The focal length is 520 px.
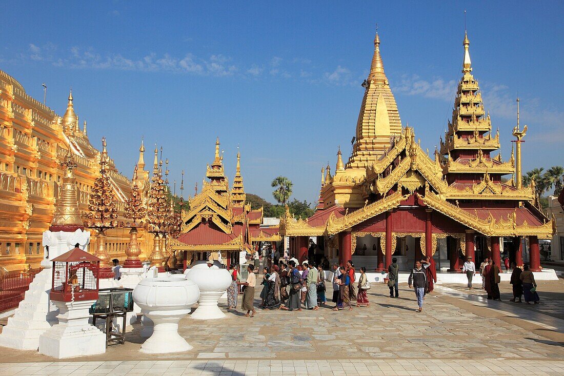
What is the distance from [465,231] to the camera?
87.0 feet

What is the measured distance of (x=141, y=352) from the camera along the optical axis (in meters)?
9.81

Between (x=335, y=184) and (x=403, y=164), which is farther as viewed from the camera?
(x=335, y=184)

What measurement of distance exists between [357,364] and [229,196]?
26149 millimetres

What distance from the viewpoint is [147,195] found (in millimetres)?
31141

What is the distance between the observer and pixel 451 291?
70.8 ft

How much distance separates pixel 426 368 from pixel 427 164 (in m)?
20.8

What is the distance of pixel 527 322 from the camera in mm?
13703

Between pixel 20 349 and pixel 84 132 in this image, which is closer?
pixel 20 349

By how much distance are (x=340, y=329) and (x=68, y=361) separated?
613cm

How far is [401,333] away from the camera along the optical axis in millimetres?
11984

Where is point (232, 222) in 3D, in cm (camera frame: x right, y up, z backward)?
(-247, -174, -2597)

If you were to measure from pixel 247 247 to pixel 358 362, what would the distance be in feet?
71.4

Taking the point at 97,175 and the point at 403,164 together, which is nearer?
the point at 403,164

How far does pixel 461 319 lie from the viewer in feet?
46.7

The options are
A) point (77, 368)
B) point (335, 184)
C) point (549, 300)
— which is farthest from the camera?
point (335, 184)

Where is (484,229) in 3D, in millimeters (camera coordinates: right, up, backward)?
(10142, -2077, -26062)

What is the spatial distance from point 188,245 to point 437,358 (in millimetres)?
15799

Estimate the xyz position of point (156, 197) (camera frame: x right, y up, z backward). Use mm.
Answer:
(-6544, -482, -27203)

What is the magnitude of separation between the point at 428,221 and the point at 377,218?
255 cm

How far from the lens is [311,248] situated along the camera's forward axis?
36.2 meters

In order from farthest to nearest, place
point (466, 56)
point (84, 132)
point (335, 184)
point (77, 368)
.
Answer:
point (84, 132) > point (466, 56) > point (335, 184) > point (77, 368)

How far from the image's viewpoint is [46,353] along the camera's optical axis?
9539 mm
